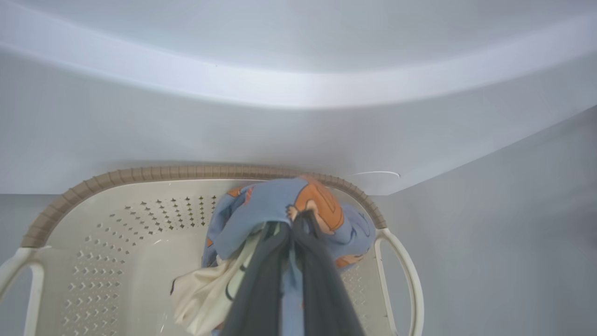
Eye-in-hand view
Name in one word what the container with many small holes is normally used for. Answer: Storage
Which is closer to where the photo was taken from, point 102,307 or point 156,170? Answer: point 156,170
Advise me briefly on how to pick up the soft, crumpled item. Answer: Pinch a fold and lift gently.
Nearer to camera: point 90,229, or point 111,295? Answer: point 90,229
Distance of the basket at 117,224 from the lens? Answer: 19.9 centimeters
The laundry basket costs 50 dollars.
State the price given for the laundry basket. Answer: The laundry basket costs 50 dollars.
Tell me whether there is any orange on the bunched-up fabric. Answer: Yes, the fabric has orange patches on it.
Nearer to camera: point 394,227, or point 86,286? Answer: point 86,286
